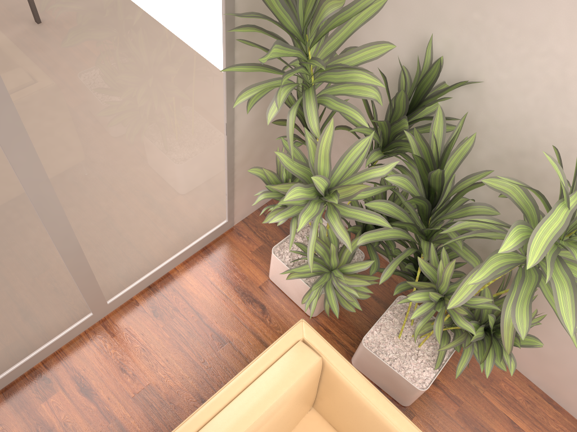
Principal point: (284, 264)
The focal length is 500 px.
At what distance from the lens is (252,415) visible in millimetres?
1935

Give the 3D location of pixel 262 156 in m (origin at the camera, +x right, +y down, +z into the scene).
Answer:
(-0.14, -0.67, 3.08)

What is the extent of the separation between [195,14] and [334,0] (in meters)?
0.68

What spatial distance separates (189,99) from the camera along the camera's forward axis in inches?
88.9

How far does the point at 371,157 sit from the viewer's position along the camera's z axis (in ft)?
7.36

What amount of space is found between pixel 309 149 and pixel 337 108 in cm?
21

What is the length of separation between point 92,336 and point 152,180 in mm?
1068

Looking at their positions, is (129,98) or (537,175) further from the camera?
(537,175)

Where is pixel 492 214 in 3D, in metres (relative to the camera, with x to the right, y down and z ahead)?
(0.79, -0.19, 1.90)

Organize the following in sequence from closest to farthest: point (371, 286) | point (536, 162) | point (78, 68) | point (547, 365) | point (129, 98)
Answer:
1. point (78, 68)
2. point (129, 98)
3. point (536, 162)
4. point (547, 365)
5. point (371, 286)

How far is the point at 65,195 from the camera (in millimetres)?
2097

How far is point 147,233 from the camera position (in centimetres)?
272

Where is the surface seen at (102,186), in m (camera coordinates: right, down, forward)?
(-0.81, -0.35, 2.23)

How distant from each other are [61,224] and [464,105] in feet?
6.16

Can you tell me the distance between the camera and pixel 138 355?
2881mm

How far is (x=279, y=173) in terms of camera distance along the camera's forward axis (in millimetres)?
2280

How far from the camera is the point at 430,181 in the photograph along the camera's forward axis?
6.46 ft

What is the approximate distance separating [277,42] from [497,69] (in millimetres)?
984

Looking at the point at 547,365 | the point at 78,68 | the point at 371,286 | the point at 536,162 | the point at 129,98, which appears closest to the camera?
the point at 78,68

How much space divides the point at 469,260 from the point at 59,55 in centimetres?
172

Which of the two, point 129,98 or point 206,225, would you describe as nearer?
point 129,98

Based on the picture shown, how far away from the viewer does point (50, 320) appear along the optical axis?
261 centimetres
